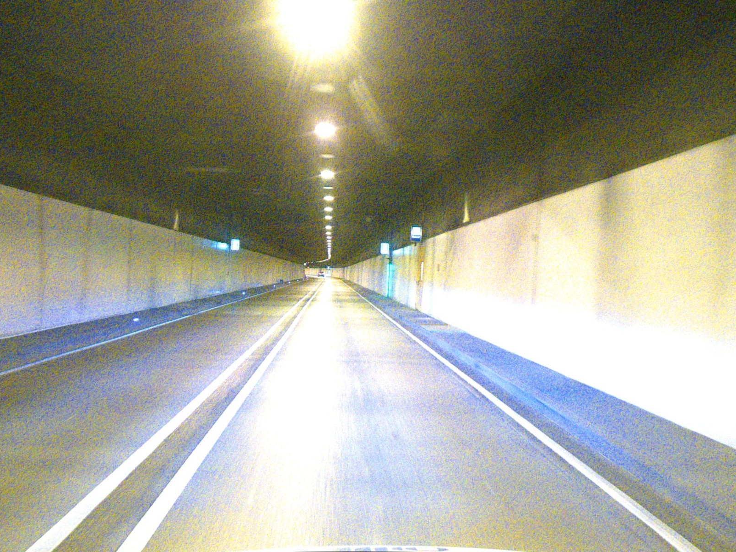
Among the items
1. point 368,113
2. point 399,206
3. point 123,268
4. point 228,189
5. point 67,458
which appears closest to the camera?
point 67,458

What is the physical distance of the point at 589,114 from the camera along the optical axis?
413 inches

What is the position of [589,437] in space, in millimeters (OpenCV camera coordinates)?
(2099, 1455, 7076)

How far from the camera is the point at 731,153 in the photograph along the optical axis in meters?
6.78

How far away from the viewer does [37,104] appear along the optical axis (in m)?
14.8

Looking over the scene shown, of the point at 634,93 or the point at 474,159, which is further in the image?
the point at 474,159

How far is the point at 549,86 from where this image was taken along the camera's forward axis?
1255 cm

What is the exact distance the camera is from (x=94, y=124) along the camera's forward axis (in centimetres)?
1797

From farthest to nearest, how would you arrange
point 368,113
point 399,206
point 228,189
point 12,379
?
point 399,206
point 228,189
point 368,113
point 12,379

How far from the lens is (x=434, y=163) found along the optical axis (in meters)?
24.2

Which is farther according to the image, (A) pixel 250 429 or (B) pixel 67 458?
(A) pixel 250 429

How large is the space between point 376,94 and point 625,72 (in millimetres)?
6313

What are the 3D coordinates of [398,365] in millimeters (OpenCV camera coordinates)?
(504, 1434, 12433)

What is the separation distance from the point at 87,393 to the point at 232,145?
12.7m

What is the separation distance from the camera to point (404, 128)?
59.3ft

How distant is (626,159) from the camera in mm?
9077

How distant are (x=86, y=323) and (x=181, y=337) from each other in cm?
288

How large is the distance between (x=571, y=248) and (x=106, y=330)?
35.8 ft

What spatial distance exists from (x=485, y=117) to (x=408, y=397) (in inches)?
361

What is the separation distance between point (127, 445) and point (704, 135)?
6056mm

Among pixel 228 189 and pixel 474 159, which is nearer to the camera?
pixel 474 159

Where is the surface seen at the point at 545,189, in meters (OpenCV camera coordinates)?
(2.97, -1.37, 12.47)

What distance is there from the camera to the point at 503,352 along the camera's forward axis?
13736 millimetres
